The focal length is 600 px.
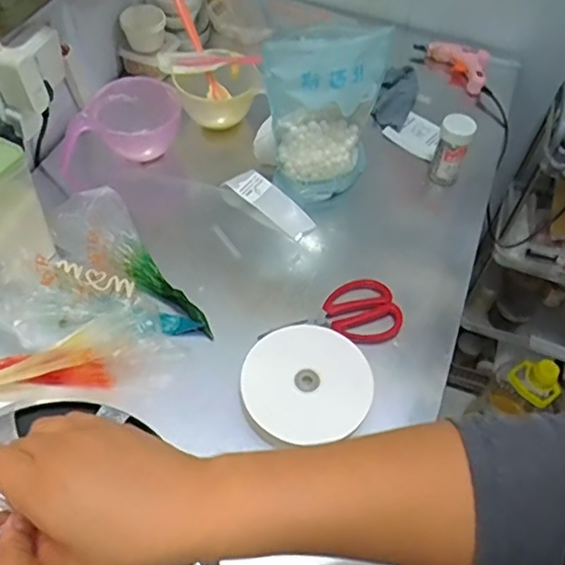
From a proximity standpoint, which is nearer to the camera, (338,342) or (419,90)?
(338,342)

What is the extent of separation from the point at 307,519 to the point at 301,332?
14.43 inches

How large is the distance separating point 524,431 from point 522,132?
94.5 cm

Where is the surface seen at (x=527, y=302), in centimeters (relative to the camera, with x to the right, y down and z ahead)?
(55.6, 4.5, 135.2)

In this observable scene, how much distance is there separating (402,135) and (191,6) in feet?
1.40

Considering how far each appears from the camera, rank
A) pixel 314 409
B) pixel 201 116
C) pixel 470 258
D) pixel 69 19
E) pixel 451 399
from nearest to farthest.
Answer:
pixel 314 409 → pixel 69 19 → pixel 201 116 → pixel 470 258 → pixel 451 399

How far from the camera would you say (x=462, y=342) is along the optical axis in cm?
154.9

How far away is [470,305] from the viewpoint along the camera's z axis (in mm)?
1374

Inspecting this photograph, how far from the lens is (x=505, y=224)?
3.851ft

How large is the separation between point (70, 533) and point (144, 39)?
862mm

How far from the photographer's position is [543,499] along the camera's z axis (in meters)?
0.30

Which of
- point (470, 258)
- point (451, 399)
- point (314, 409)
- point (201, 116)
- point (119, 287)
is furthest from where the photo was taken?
point (451, 399)

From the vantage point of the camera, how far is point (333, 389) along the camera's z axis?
24.56 inches

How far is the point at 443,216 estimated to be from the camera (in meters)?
1.17

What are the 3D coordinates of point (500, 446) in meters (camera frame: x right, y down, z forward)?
(0.114, 0.086, 0.313)

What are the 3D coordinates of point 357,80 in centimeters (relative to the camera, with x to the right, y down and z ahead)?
(9.2, -24.5, 72.6)

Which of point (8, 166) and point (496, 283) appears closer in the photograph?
point (8, 166)

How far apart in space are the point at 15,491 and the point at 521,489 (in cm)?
25.5

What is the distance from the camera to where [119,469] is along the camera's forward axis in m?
0.31

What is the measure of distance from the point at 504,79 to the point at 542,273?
376 mm

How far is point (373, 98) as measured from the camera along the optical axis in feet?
2.55

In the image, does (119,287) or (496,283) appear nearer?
(119,287)

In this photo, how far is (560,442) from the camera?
1.032ft
